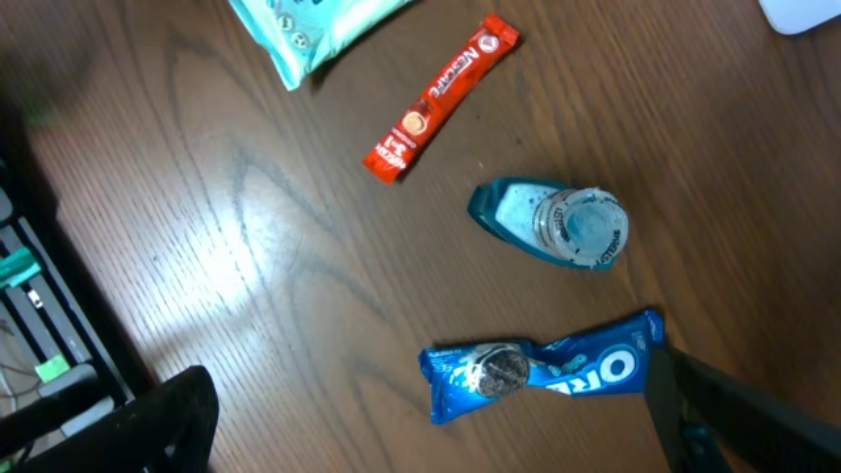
Question: Toward which side of the frame must the red stick packet at (x=398, y=149) be moved to get to the blue cookie packet at (x=591, y=363)? Select left or right.
A. right B. left
Answer: A.

Question: is the teal pouch to the right of the robot's gripper?
A. Yes B. No
Answer: B.

Question: To be placed on the blue cookie packet at (x=591, y=363), does the teal pouch have to go down or up in the frame?
A. down B. up
Answer: A.

Question: Toward the blue cookie packet at (x=591, y=363), does the red stick packet at (x=398, y=149) need to move up or down in the image?
A. down B. up
Answer: A.

